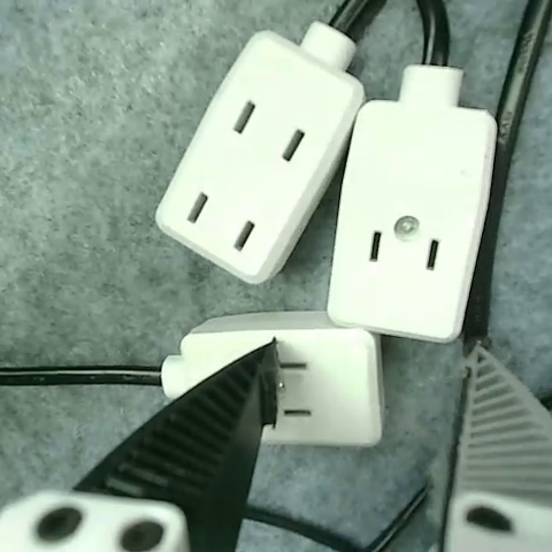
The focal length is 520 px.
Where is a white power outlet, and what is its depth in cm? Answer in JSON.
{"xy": [412, 219], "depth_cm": 10.5}
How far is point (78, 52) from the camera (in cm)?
12.8
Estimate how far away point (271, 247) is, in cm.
10.9
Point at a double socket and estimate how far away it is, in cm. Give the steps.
Pixel: (260, 155)
Opposite edges: (209, 260), (328, 27)
Span in the image = √((328 - 209)² + (260 - 27)²) = 262 px
True span ≈ 5.3 cm
Depth = focal length · true span / span in the image = 520 · 5.3 / 262 = 10.5 cm
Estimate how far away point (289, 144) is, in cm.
10.4
